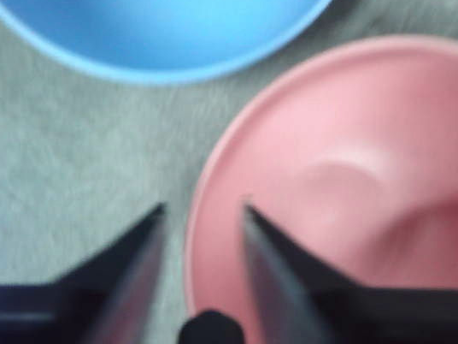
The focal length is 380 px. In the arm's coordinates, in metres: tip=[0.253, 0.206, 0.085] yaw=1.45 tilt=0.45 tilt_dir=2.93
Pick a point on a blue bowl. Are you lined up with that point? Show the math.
Blue bowl: at (151, 8)
Where the gripper would land: (205, 222)
Gap right in the image ~ -0.025 m
Gap up in the image ~ 0.096 m
Image right, in the arm's axes = (cos(yaw), sin(yaw)) = (cos(1.45), sin(1.45)) = (0.121, 0.993)
Image up, in the arm's axes = (-sin(yaw), cos(yaw)) = (-0.993, 0.121)
Move = gap right * image right + gap up * image up = -0.025 * (0.121, 0.993) + 0.096 * (-0.993, 0.121) = (-0.098, -0.013) m
Target = tip + move = (0.253, 0.206) + (-0.098, -0.013) = (0.155, 0.193) m
Length of the move = sqrt((-0.098)**2 + (-0.013)**2) = 0.099 m
Lined up (within 0.02 m)? 0.099 >= 0.02, so no
